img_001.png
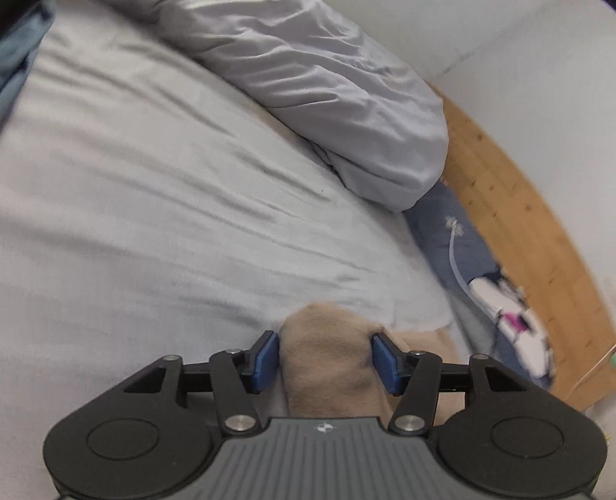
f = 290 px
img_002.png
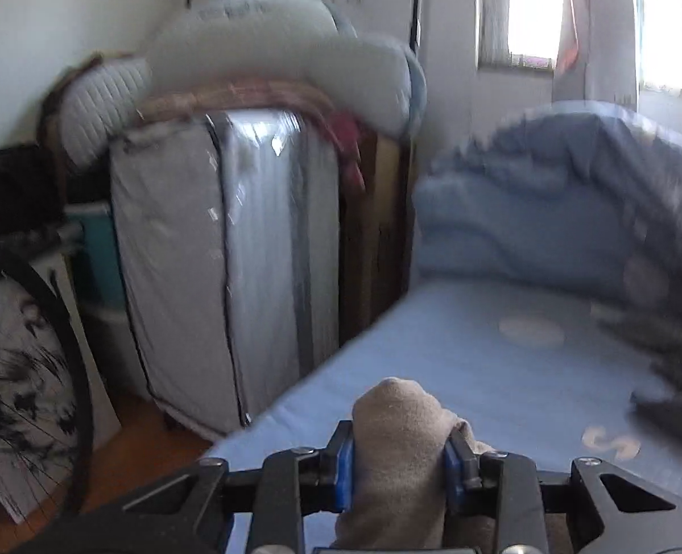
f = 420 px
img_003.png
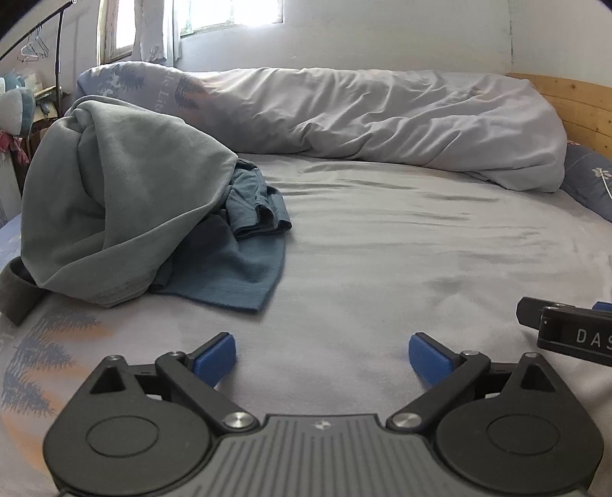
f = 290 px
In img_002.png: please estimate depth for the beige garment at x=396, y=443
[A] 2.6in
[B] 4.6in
B

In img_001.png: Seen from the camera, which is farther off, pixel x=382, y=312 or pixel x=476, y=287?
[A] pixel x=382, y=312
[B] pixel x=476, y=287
B

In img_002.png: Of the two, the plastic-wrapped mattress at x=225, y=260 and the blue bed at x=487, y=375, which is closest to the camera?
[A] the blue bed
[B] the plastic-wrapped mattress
A

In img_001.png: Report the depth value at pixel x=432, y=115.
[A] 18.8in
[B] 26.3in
B

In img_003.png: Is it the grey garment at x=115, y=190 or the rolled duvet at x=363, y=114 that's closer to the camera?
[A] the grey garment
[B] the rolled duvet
A

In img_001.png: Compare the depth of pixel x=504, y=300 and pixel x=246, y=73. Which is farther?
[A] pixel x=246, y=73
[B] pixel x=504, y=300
B

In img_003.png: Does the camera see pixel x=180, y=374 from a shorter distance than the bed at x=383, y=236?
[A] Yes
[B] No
A

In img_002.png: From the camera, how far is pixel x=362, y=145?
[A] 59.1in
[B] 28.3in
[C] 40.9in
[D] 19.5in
C

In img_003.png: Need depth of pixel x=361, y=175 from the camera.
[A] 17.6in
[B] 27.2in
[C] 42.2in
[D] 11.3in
A

